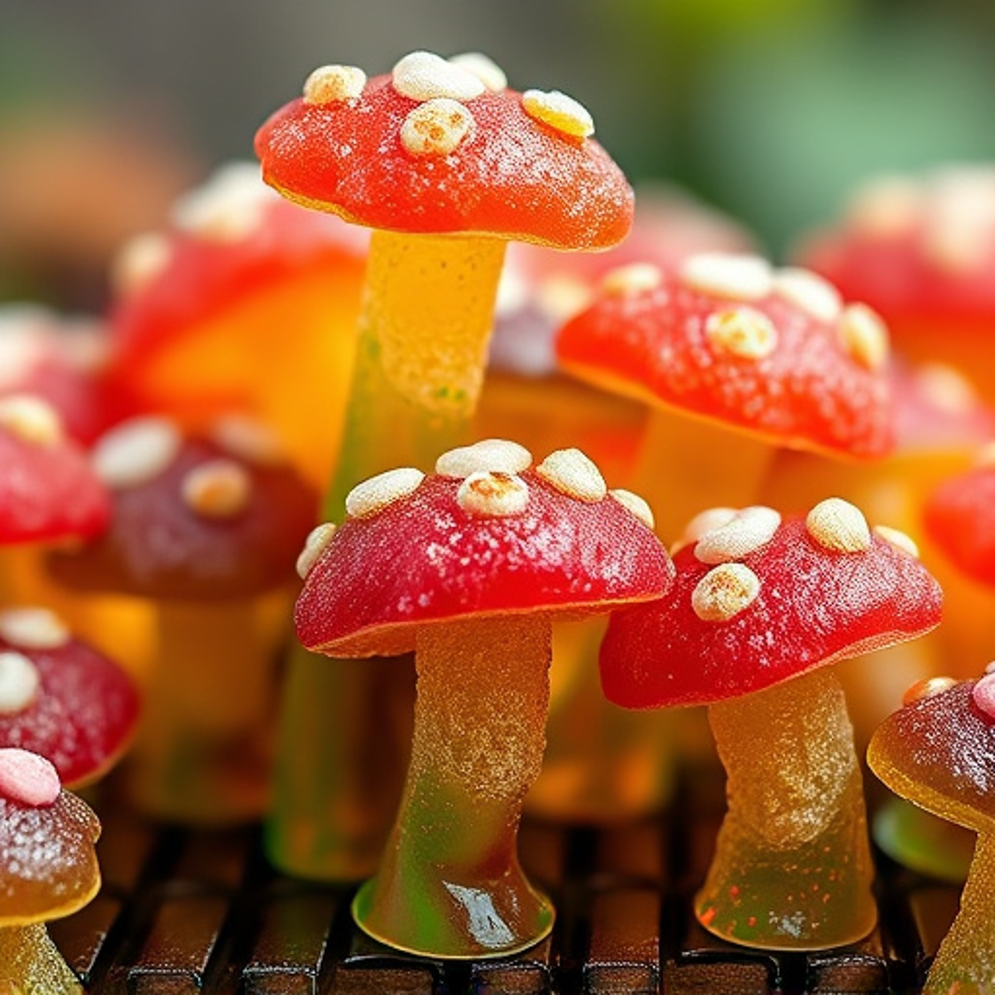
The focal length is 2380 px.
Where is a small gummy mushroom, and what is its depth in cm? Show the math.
Pixel: (420, 308)
Endpoints: (304, 867), (473, 57)
Span in pixels = sqrt((473 - 304)**2 + (867 - 57)**2) = 827 px
True span ~ 4.7 cm
Distance from the camera = focal length * true span / span in pixels = 2380 * 4.7 / 827 = 13.5 cm
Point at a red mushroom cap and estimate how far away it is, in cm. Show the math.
Pixel: (447, 158)
Endpoints: (265, 127), (630, 189)
Span in pixels = sqrt((630 - 265)**2 + (189 - 127)**2) = 370 px
True span ~ 2.1 cm
Distance from the camera = focal length * true span / span in pixels = 2380 * 2.1 / 370 = 13.5 cm
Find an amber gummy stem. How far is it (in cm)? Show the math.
Pixel: (377, 436)
Endpoints: (313, 873), (442, 238)
Span in pixels = sqrt((442 - 313)**2 + (873 - 238)**2) = 648 px
True span ~ 4.0 cm
Distance from the camera = focal length * true span / span in pixels = 2380 * 4.0 / 648 = 14.7 cm
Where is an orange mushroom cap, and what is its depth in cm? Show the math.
Pixel: (739, 350)
Endpoints: (572, 319), (887, 389)
Span in pixels = sqrt((887 - 572)**2 + (389 - 319)**2) = 323 px
True span ~ 1.9 cm
Distance from the camera = focal length * true span / span in pixels = 2380 * 1.9 / 323 = 14.0 cm
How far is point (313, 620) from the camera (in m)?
0.129
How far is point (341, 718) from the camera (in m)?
0.152
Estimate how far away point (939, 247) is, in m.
0.179
